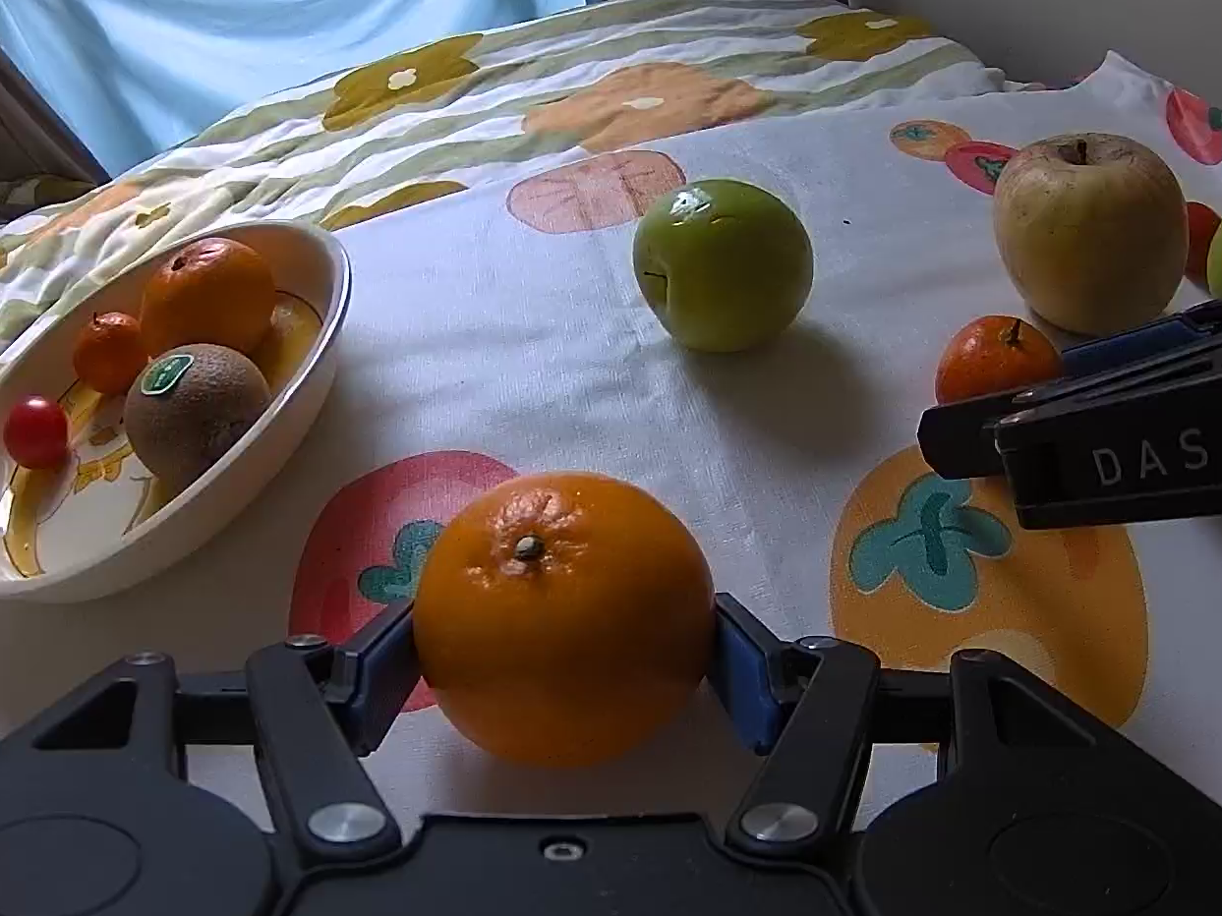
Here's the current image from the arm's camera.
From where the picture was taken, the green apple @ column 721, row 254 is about 19.9 centimetres away.
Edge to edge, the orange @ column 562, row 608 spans 5.4 centimetres.
